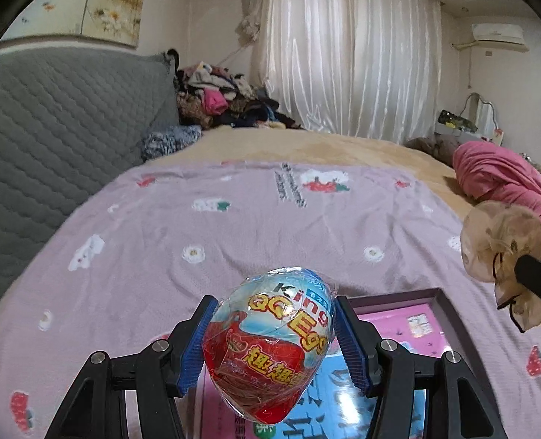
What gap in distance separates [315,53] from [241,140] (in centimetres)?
158.5

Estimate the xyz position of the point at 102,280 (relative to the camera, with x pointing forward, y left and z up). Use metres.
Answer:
(0.267, 0.254, -0.084)

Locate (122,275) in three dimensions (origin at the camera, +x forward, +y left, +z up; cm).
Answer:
(28.1, 22.1, -7.7)

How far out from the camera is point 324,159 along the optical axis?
805 mm

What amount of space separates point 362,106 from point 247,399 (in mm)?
2630

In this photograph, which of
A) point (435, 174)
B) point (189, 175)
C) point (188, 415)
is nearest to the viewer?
point (188, 415)

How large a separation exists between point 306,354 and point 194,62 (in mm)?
2642

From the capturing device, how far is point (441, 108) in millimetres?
2104

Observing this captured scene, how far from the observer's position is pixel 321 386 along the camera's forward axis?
0.173 meters

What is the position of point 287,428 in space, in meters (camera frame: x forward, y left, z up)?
(0.137, -0.013, -0.181)

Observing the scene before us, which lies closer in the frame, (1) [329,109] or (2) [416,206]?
(2) [416,206]

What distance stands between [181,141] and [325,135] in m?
0.773

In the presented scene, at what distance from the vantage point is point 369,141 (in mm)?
1235

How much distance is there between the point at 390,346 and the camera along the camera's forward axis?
6.8 centimetres

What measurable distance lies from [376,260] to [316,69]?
223.2 centimetres

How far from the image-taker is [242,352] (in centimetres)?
7.0

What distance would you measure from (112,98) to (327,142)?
99.1 cm

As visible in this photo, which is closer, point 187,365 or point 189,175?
point 187,365

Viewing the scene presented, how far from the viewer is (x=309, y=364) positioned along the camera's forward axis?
0.236 ft

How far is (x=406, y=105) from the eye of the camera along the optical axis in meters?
2.132

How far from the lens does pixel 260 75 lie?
198.2 centimetres

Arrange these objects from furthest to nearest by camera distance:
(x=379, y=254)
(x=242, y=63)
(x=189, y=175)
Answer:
(x=242, y=63) → (x=189, y=175) → (x=379, y=254)

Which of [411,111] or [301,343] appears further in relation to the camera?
[411,111]
